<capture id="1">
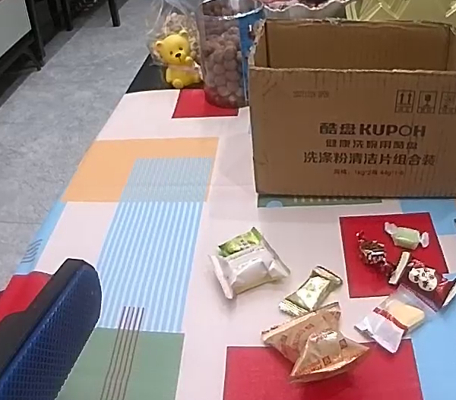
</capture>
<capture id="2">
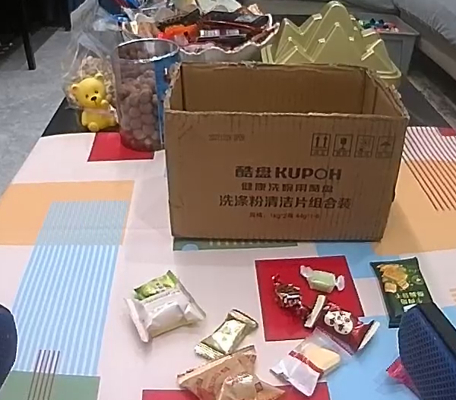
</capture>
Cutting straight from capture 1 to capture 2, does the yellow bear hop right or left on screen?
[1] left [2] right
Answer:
1
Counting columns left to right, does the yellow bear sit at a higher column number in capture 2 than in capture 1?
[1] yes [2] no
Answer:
2
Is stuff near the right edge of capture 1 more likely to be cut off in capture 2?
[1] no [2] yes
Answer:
1
